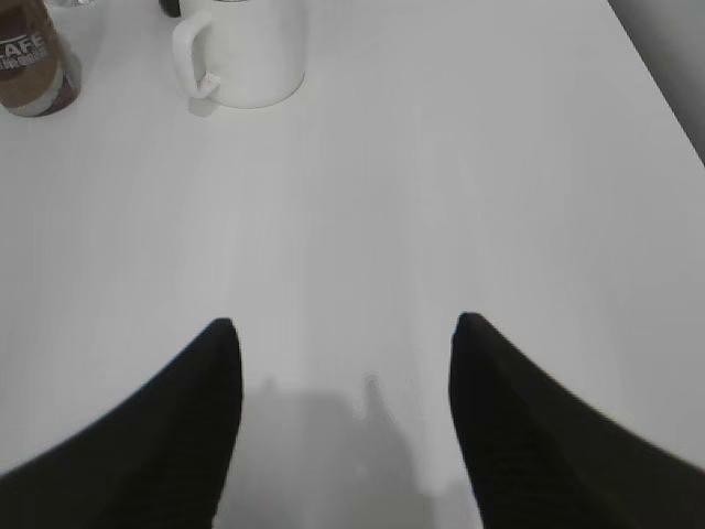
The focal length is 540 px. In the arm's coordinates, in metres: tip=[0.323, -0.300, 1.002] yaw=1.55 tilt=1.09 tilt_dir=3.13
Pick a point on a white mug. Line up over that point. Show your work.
White mug: at (248, 41)
Going straight down, the gripper lands at: (346, 519)
Offset right in the picture ≈ -0.065 m
Offset up in the picture ≈ 0.283 m
Picture right, in the arm's axes = (cos(yaw), sin(yaw)) = (cos(1.55), sin(1.55)) = (0.021, 1.000)
Picture up, in the arm's axes = (-sin(yaw), cos(yaw)) = (-1.000, 0.021)
Move = offset right × picture right + offset up × picture up = -0.065 × (0.021, 1.000) + 0.283 × (-1.000, 0.021) = (-0.284, -0.059) m
Goal = tip + move = (0.323, -0.300) + (-0.284, -0.059) = (0.039, -0.359) m
Length of the move = √((-0.284)² + (-0.059)²) = 0.290 m
Lined up before the move (within 0.02 m)? 0.290 ≥ 0.02, so no
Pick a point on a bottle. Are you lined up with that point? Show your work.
Bottle: at (40, 83)
Going straight down, the gripper lands at: (346, 519)
Offset right in the picture ≈ -0.209 m
Offset up in the picture ≈ 0.267 m
Picture right, in the arm's axes = (cos(yaw), sin(yaw)) = (cos(1.55), sin(1.55)) = (0.021, 1.000)
Picture up, in the arm's axes = (-sin(yaw), cos(yaw)) = (-1.000, 0.021)
Move = offset right × picture right + offset up × picture up = -0.209 × (0.021, 1.000) + 0.267 × (-1.000, 0.021) = (-0.271, -0.203) m
Goal = tip + move = (0.323, -0.300) + (-0.271, -0.203) = (0.052, -0.503) m
Length of the move = √((-0.271)² + (-0.203)²) = 0.339 m
Lined up (within 0.02 m)? 0.339 ≥ 0.02, so no
